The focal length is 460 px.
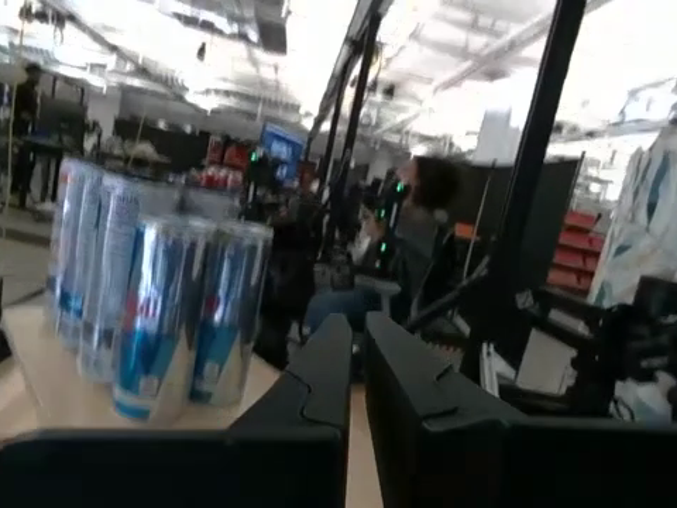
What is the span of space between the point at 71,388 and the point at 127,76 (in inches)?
218.98

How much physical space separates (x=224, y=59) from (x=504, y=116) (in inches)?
121.26

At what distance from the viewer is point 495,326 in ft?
2.717

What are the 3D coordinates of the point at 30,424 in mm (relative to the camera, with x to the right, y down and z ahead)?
(-351, 194, 494)

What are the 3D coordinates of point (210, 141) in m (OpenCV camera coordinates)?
(-1.448, -1.264, 5.088)

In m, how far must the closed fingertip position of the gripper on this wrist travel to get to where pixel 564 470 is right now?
0.075

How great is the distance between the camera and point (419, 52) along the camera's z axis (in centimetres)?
494.9

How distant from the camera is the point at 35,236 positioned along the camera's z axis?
182.78 inches

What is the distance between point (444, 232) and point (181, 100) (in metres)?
3.790

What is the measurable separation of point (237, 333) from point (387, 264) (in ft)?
6.705

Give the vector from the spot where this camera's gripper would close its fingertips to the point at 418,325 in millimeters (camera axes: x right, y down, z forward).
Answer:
(136, 106, 708)

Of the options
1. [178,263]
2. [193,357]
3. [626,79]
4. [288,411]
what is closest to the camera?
[288,411]

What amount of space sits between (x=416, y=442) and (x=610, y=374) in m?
0.952

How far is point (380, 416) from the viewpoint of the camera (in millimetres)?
83

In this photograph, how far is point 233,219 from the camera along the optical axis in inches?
14.43

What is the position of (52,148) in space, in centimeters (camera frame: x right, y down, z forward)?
(-333.0, -122.4, 510.0)

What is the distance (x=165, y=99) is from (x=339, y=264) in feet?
16.718

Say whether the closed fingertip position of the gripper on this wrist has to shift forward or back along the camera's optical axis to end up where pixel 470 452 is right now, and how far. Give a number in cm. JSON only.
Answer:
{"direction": "back", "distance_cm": 6.2}

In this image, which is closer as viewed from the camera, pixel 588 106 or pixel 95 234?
pixel 95 234

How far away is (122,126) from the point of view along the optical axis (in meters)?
5.057

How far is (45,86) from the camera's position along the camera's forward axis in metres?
4.985

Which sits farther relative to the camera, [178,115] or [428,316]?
[178,115]

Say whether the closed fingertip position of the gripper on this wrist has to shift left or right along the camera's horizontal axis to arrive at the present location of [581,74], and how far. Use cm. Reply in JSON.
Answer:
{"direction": "right", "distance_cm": 203.2}

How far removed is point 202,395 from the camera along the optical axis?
336 mm

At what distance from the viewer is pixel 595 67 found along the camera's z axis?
3.870 metres

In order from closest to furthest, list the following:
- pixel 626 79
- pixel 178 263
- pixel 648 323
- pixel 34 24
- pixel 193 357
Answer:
pixel 178 263, pixel 193 357, pixel 648 323, pixel 626 79, pixel 34 24

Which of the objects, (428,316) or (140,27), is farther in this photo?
(140,27)
